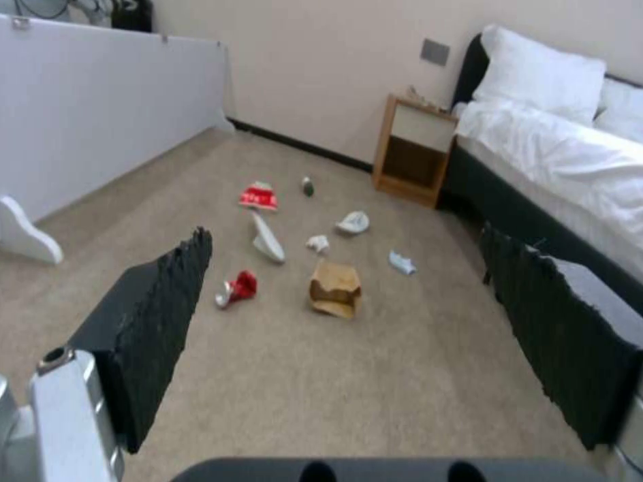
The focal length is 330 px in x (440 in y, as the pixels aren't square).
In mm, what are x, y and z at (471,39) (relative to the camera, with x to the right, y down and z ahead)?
(958, -971, 2107)

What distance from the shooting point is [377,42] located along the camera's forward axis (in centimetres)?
214.6

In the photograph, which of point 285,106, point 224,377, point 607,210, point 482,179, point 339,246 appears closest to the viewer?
point 224,377

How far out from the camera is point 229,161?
181.0 cm

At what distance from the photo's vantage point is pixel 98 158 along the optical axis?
3.704 feet

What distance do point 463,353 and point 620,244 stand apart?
451 millimetres

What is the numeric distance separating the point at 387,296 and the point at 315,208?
58.0cm

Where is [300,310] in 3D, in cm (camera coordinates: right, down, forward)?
(-6.2, 15.2, 96.6)

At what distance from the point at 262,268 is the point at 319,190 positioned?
793mm

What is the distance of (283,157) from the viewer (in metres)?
2.116

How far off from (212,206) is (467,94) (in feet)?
5.507

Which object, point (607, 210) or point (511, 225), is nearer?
point (607, 210)

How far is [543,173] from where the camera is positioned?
1.157 metres

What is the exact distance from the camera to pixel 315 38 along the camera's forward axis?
7.068ft

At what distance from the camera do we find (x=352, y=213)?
5.323 feet

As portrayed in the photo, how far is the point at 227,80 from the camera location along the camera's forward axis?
88.80 inches

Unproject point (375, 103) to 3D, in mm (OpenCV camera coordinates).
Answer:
(370, -706, 2252)

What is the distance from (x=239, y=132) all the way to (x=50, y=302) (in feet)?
5.549

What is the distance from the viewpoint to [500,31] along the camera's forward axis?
198.4 cm

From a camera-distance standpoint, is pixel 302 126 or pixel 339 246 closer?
pixel 339 246

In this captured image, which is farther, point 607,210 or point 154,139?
point 154,139

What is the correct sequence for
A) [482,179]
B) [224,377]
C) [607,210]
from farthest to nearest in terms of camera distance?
[482,179], [607,210], [224,377]

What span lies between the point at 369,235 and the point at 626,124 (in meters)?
1.731
